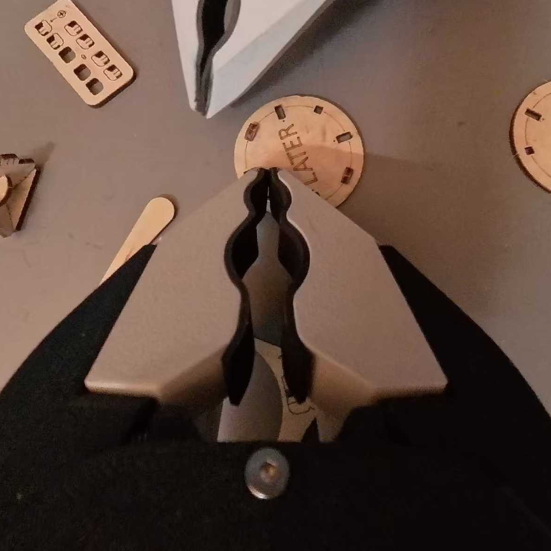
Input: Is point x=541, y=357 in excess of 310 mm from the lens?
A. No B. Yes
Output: A
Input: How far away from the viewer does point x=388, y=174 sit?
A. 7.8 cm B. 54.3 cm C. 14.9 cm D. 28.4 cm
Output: C
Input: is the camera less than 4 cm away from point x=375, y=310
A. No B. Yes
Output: A
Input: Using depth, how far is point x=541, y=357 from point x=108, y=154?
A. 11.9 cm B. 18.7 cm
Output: B
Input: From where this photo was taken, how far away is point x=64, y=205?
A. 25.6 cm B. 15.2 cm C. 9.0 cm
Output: B
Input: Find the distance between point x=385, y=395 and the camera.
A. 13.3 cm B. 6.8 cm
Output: B
